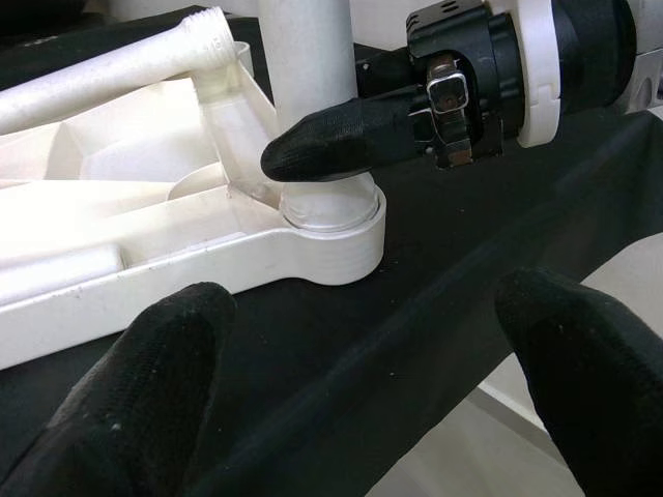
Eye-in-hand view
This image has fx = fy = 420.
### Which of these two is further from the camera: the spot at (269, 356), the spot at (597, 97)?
The spot at (269, 356)

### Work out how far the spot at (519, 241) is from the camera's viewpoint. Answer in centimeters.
26.5 centimeters

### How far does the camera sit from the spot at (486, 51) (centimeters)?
13.9 centimeters

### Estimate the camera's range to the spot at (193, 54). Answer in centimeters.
27.0 centimeters

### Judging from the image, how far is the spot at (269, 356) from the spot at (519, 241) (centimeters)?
17.0 centimeters

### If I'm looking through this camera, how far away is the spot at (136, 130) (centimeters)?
36.3 centimeters

